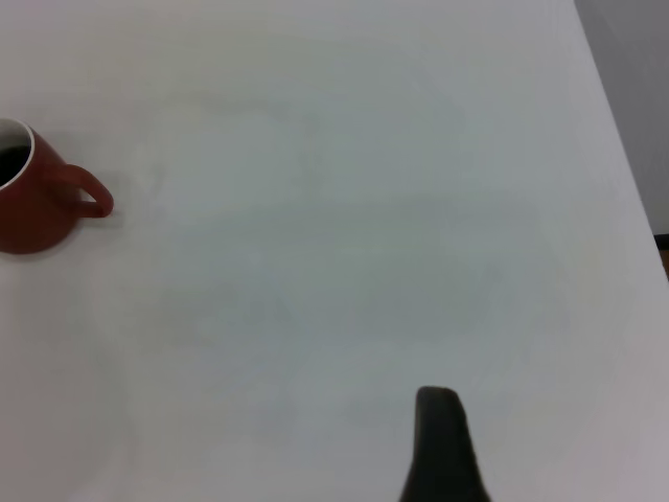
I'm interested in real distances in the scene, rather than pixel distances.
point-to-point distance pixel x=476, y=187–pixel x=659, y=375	8.2 in
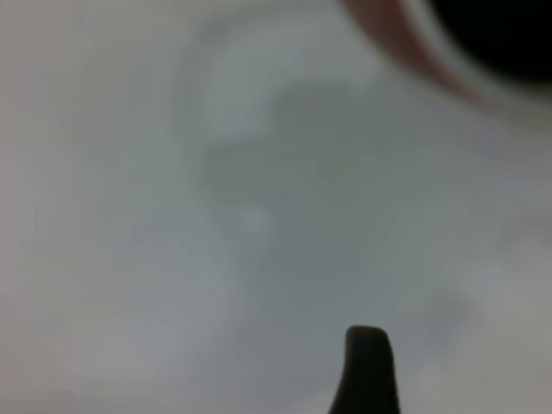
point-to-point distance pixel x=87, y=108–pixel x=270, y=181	2.5 in
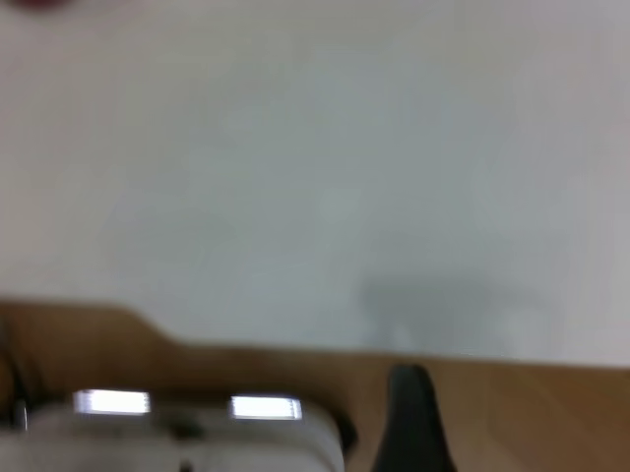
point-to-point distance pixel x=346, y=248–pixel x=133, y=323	6.8 in
